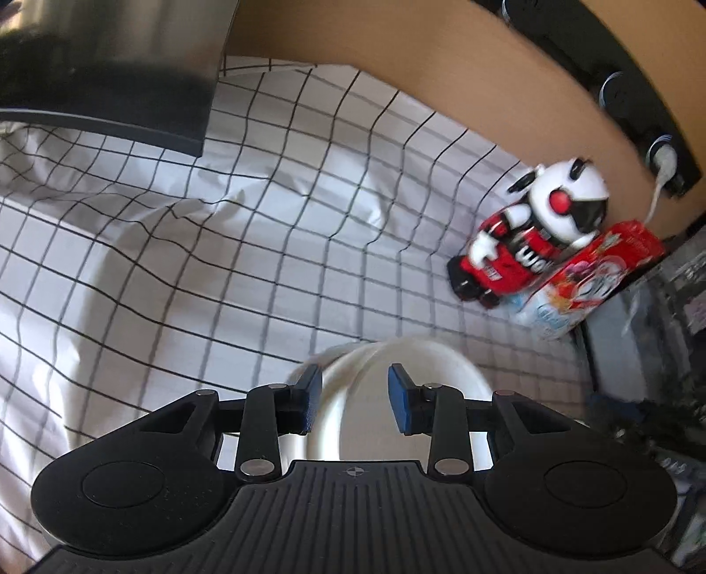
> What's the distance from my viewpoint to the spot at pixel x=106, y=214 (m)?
0.241
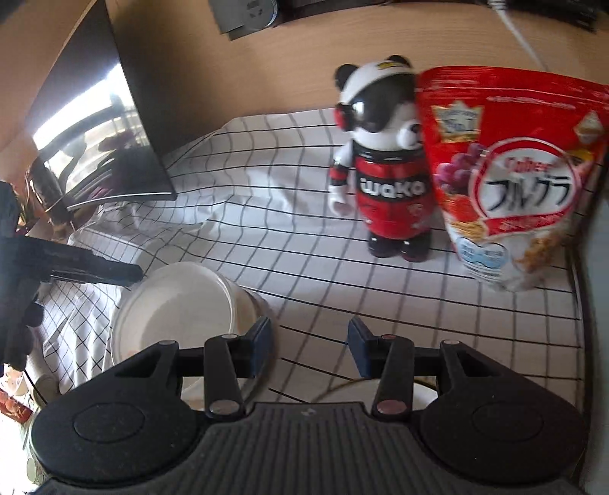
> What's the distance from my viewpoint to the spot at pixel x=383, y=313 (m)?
0.319
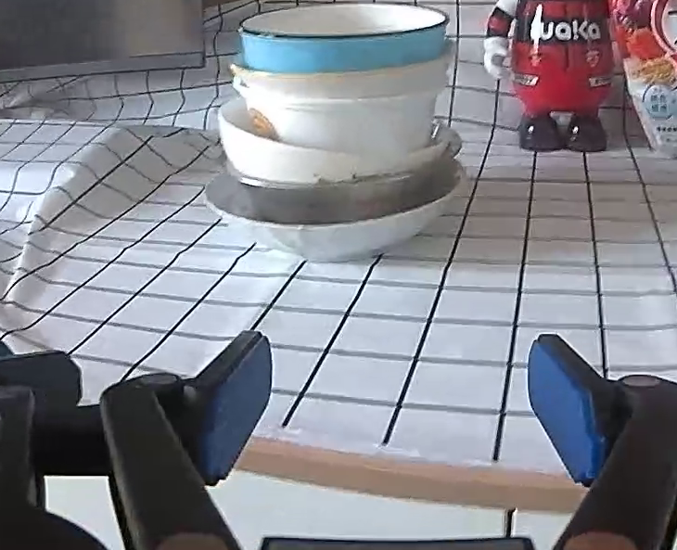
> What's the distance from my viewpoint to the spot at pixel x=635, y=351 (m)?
0.334
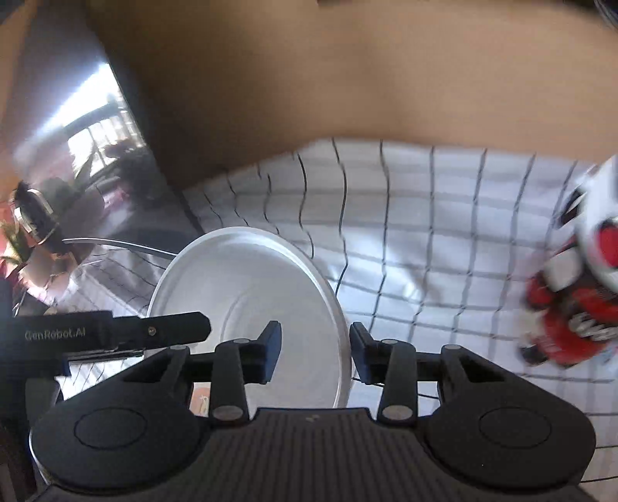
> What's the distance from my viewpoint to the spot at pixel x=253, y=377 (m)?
0.101
